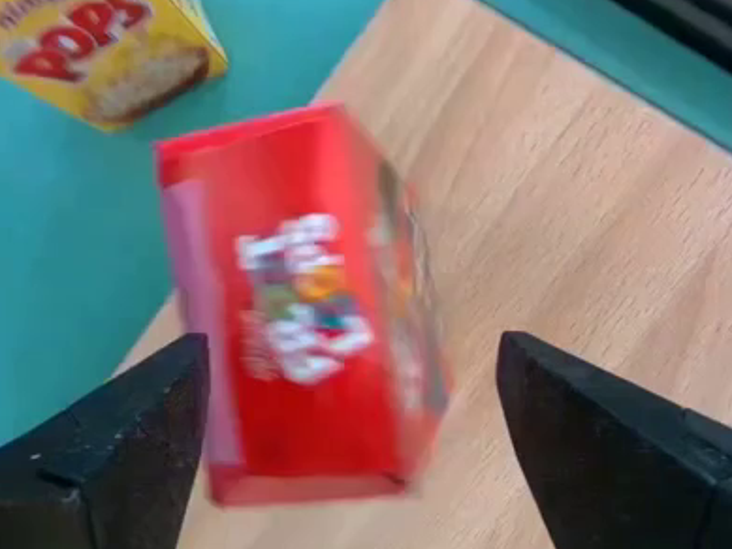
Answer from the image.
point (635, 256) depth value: 22.8 centimeters.
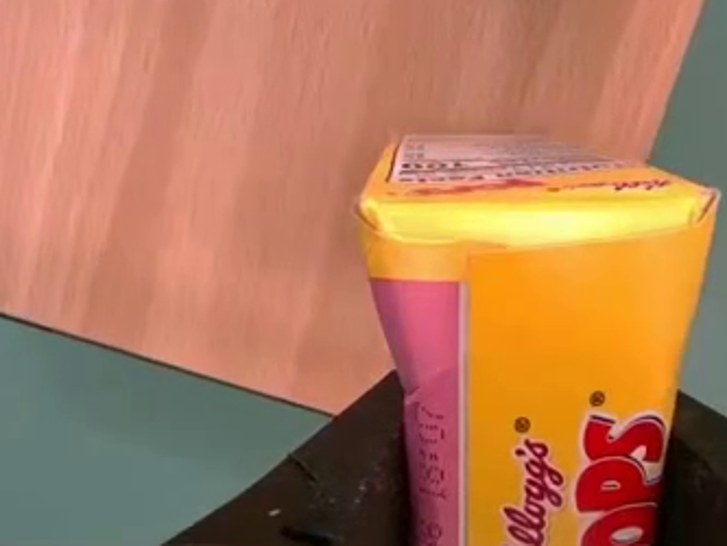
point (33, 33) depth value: 22.4 centimeters.
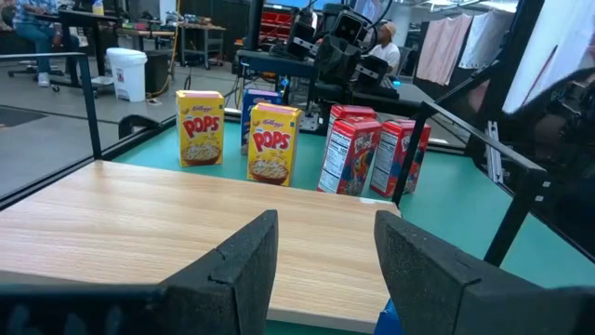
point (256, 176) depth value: 49.5 centimeters.
